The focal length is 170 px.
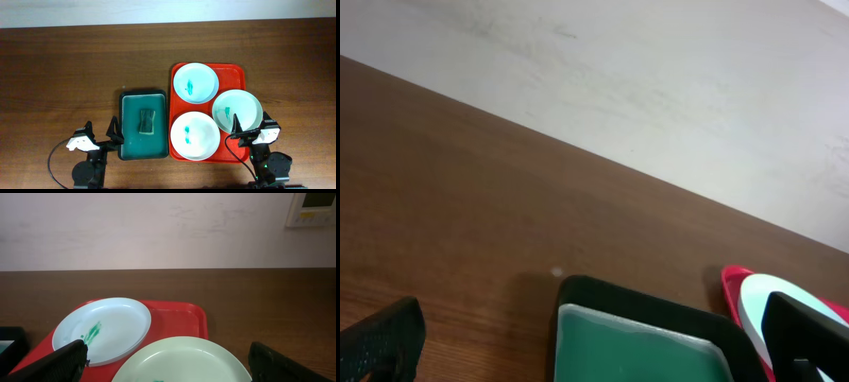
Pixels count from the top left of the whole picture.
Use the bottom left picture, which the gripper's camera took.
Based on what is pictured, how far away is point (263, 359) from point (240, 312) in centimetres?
33.6

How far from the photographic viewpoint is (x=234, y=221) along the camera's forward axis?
53.9cm

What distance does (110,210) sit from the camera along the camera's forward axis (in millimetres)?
548

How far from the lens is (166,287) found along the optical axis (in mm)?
513

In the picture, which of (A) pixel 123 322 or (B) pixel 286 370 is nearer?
(B) pixel 286 370

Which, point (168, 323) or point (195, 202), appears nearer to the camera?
point (168, 323)

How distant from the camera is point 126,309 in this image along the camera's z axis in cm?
40.3

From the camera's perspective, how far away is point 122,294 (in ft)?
1.60

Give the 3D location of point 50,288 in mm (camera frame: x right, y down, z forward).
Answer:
(-367, 6, 533)

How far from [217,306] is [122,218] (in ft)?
1.34

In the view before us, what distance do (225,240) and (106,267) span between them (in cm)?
43.8

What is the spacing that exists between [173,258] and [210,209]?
19.7 cm

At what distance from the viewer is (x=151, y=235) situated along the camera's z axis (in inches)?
22.77

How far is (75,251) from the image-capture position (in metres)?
0.62

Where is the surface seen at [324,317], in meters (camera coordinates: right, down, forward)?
(0.342, 0.066, 0.365)

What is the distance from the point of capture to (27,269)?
67.5cm

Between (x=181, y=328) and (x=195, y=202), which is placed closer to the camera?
(x=181, y=328)
